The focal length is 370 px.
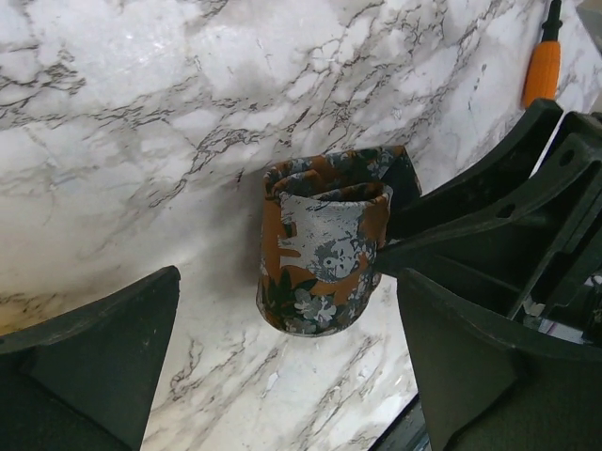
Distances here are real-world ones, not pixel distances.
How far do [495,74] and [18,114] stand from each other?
0.356 metres

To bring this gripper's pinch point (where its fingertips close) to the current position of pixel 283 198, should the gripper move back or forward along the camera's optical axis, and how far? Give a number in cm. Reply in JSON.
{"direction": "forward", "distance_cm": 1.8}

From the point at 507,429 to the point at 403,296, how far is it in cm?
7.1

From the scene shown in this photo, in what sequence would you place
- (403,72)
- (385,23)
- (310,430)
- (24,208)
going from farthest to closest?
(310,430)
(403,72)
(385,23)
(24,208)

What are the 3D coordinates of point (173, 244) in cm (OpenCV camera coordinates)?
(-6.4, 0.7, 18.0)

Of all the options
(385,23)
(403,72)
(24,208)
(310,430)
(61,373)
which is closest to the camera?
(61,373)

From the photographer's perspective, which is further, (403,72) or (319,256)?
(403,72)

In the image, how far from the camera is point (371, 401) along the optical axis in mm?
323

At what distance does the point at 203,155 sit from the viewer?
18.0 centimetres

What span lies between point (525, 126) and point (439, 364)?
0.160m

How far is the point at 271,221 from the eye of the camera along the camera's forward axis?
0.573ft

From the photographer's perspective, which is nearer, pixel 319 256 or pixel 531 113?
pixel 319 256

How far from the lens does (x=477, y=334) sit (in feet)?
0.270

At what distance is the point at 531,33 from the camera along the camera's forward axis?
0.358 m

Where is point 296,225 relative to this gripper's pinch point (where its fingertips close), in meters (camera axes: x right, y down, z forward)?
(0.003, -0.021, 0.018)

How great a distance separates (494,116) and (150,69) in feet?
1.030

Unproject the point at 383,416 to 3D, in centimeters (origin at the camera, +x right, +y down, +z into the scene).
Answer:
(7.4, 17.4, 34.2)

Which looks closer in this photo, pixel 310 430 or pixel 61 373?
pixel 61 373

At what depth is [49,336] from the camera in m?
0.080

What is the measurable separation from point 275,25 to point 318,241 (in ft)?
0.374

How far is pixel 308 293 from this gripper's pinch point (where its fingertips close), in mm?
30

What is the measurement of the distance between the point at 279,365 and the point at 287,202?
0.419 ft

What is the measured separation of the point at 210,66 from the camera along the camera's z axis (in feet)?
0.566

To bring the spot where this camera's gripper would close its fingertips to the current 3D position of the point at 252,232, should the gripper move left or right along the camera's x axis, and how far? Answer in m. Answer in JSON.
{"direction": "left", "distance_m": 0.022}

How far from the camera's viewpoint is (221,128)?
0.600 ft

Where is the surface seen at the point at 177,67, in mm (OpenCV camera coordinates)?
(-57, -73, 164)

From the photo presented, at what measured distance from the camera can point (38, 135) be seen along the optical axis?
138 millimetres
